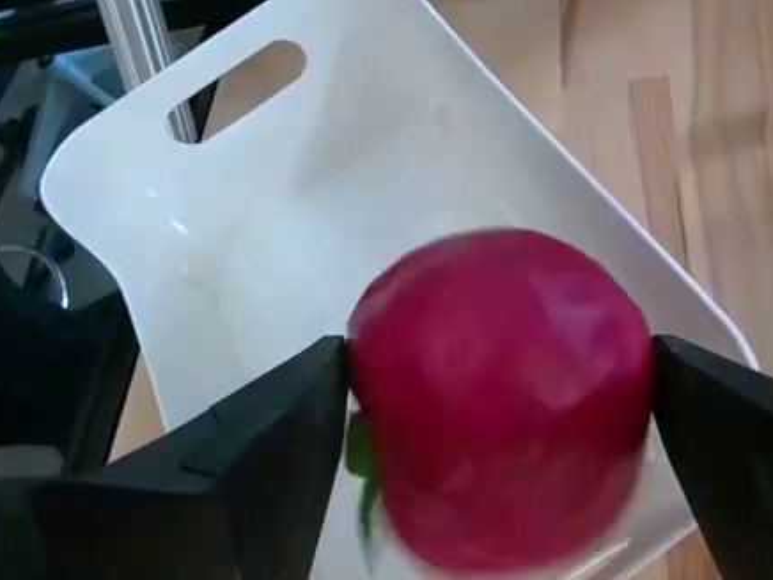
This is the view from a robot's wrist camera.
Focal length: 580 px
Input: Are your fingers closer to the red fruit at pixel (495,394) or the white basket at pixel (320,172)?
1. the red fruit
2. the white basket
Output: 1
